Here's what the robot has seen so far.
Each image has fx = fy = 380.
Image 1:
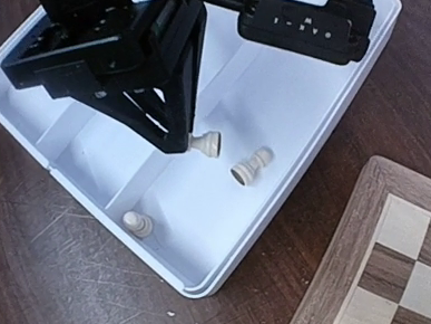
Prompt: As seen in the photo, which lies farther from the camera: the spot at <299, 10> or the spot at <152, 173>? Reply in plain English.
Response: The spot at <152, 173> is farther.

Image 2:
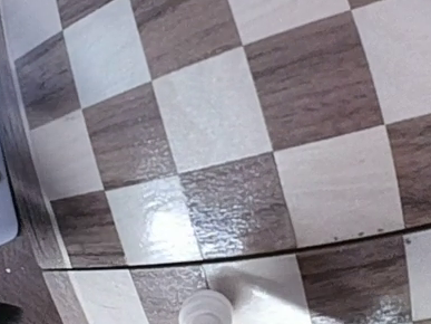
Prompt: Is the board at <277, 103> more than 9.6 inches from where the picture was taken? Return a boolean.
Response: False

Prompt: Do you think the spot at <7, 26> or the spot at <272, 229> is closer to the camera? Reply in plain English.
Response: The closer one is the spot at <272, 229>.

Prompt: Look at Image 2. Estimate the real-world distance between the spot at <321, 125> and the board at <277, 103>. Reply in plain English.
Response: About 0.5 inches, straight-line.

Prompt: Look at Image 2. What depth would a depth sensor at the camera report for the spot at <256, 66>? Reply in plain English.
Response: 3.9 inches, roughly.

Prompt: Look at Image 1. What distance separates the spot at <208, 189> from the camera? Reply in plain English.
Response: 10.5 inches or so.

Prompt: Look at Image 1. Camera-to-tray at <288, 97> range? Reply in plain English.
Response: About 11.2 inches from the camera.

